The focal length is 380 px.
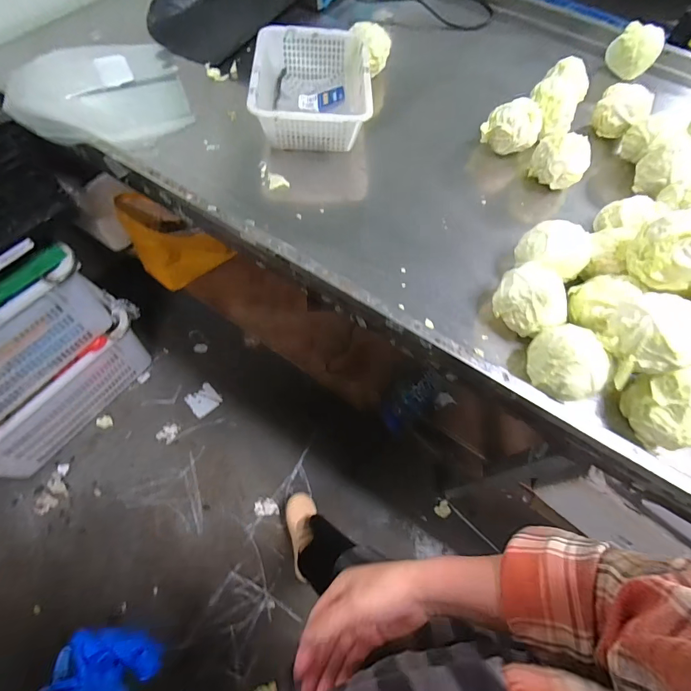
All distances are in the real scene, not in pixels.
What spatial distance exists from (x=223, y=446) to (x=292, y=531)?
14.34 inches

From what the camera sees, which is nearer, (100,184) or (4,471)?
(100,184)

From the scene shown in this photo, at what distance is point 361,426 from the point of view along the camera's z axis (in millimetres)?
1282

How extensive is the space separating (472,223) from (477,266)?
0.112 meters

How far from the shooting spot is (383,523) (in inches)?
45.61

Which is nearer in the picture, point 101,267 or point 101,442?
point 101,442

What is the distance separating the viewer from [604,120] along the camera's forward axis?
2.598ft

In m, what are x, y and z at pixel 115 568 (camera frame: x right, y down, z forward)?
(-0.652, 0.631, 1.079)

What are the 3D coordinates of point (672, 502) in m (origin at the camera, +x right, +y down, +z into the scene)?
(0.445, 0.213, 0.517)

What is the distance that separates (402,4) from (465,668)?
55.23 inches

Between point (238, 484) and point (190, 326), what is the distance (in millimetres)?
614

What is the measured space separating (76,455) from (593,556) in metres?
1.405

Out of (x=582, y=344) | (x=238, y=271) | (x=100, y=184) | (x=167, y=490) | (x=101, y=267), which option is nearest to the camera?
(x=582, y=344)

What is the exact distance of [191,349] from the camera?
1.411 metres

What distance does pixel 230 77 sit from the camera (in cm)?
88.0

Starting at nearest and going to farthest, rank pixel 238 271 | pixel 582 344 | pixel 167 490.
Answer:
pixel 582 344, pixel 238 271, pixel 167 490

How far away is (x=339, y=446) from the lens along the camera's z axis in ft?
4.194

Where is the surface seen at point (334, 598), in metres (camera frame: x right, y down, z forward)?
(-0.011, 0.236, 0.355)

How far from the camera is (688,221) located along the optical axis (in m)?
0.486

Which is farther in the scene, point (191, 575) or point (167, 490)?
point (167, 490)

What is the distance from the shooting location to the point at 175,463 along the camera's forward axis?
4.018 feet

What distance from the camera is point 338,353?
94.7 centimetres

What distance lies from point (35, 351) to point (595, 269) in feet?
4.043
